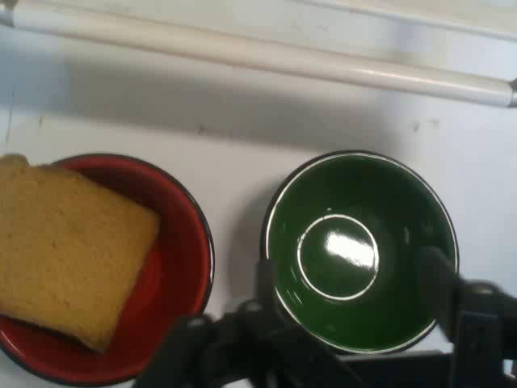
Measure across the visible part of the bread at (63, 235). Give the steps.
Real size ≈ 9.6 cm
Endpoints: (31, 322), (85, 178)
Size in pixels = sqrt((85 - 31)^2 + (322 - 178)^2) = 154 px
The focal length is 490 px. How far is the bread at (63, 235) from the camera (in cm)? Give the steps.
Depth = focal length * real size / size in pixels = 490 * 9.6 / 154 = 30.5 cm
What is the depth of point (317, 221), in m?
0.428
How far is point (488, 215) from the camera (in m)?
0.467
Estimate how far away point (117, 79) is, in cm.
42.2
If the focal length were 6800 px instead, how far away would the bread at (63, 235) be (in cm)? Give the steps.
Depth = focal length * real size / size in pixels = 6800 * 9.6 / 154 = 423.9 cm
